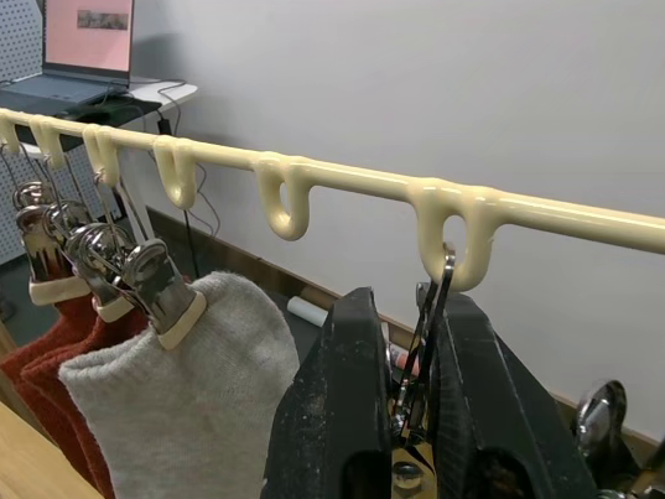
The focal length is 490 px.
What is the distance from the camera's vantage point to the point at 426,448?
0.269 feet

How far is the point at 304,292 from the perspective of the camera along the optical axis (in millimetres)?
1291

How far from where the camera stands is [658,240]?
0.069 metres

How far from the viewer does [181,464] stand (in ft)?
0.529

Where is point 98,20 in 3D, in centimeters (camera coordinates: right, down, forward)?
(-53.3, -52.3, 111.2)

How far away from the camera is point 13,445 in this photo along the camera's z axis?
0.349 metres

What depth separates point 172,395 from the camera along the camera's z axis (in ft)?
0.488

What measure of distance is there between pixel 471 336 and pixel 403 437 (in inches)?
0.84

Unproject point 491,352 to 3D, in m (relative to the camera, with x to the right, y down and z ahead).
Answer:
(0.024, 0.016, 0.073)

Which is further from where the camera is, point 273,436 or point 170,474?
point 170,474

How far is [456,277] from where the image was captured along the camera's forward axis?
0.273ft

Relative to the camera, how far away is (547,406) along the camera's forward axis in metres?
0.065

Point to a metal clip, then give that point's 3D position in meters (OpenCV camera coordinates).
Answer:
(417,375), at (0.014, 0.021, 0.079)

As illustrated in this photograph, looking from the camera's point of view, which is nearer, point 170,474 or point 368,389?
point 368,389

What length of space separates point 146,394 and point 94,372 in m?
0.016

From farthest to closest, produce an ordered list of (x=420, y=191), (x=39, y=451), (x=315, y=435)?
(x=39, y=451)
(x=420, y=191)
(x=315, y=435)

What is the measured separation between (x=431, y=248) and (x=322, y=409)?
0.037 meters
